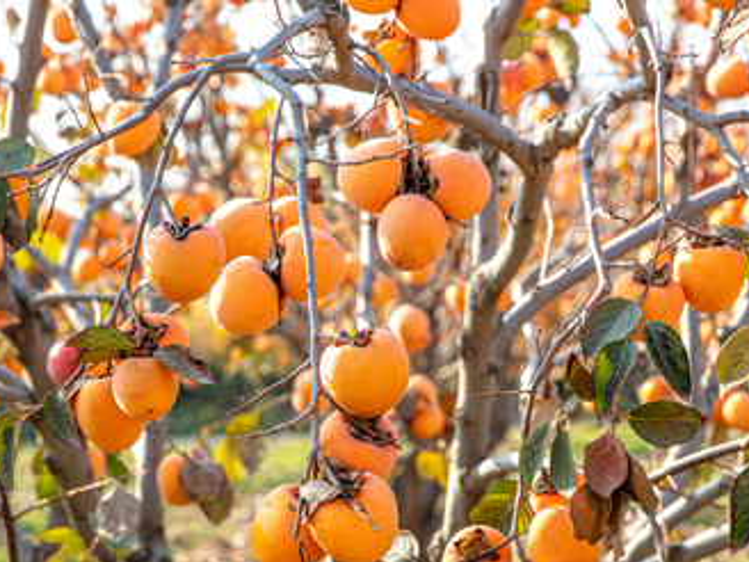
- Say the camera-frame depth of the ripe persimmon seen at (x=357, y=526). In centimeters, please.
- approx. 90.8 cm
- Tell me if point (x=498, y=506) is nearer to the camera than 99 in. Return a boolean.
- true
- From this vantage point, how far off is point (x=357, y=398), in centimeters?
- approx. 95.9 cm
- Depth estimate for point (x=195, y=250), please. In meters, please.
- approx. 1.031 m
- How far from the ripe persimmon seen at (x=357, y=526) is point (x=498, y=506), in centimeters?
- approx. 40.8 cm
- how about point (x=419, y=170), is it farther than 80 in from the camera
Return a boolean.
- false
